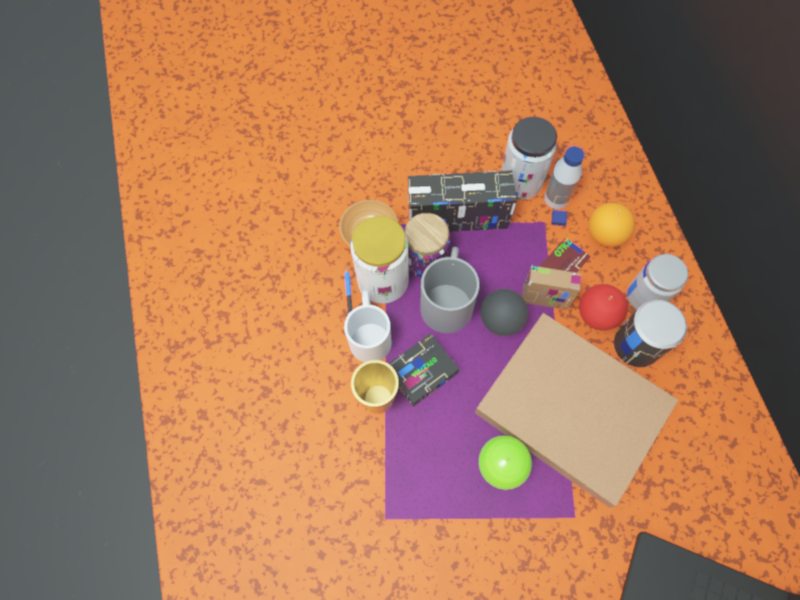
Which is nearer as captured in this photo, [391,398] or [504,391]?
[391,398]

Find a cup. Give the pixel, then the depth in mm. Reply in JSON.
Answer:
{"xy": [375, 385], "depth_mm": 972}

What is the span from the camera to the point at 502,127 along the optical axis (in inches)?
45.53

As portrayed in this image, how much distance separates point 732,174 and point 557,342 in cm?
51.2

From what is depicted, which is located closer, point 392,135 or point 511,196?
point 511,196

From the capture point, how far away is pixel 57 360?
1700 millimetres

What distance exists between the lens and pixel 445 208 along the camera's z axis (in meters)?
1.00

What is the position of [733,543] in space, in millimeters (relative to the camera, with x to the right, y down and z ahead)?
(472, 344, 889)

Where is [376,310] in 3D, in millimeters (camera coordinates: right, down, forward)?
(-35, 16, 947)

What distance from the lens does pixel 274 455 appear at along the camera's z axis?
945mm

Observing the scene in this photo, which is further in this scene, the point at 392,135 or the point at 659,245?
the point at 392,135

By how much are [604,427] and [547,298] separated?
0.21 meters

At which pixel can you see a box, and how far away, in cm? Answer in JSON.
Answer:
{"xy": [423, 369], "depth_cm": 95.9}

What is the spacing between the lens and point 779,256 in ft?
3.56

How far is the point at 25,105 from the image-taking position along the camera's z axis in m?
2.02

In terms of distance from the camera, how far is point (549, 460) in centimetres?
90.4

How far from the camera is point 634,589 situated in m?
0.86

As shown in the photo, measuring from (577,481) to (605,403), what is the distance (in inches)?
4.77

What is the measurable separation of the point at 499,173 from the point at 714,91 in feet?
1.56
